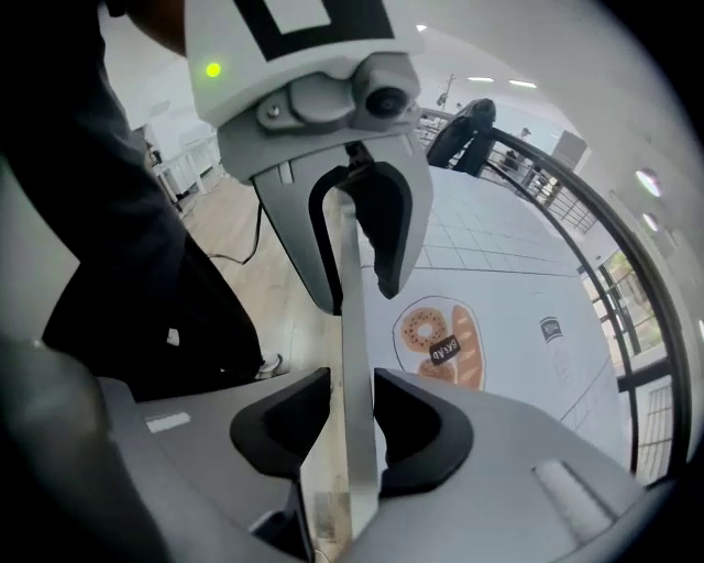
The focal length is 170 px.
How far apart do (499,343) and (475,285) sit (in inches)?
3.92

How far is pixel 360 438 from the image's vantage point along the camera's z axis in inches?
2.49

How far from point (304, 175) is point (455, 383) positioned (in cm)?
25.0

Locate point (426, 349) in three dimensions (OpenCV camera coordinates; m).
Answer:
(0.090, 0.077, 0.183)

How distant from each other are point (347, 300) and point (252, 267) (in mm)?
1258

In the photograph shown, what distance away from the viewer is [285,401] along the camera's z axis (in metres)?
0.05

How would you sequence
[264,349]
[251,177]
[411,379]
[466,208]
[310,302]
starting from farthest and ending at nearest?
1. [310,302]
2. [264,349]
3. [466,208]
4. [251,177]
5. [411,379]

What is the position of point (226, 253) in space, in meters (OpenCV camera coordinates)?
(-1.058, -0.270, 1.180)

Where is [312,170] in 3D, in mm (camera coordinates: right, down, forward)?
(-25, -74, 93)

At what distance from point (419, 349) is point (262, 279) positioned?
1.15 meters

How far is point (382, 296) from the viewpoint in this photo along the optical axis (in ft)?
0.73

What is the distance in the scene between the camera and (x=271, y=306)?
0.99 m

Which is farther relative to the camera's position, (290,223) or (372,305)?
(372,305)

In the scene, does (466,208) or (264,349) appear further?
(264,349)

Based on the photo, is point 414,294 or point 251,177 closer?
point 251,177

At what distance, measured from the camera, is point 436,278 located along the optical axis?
240 mm

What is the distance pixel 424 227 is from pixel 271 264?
4.046ft

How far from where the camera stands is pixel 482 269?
10.09 inches

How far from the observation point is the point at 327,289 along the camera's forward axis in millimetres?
120

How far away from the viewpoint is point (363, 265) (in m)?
0.25

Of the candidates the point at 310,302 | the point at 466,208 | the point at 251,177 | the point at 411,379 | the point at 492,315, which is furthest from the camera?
the point at 310,302

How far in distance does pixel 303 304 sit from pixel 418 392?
1.02 m

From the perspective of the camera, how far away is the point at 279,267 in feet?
3.75
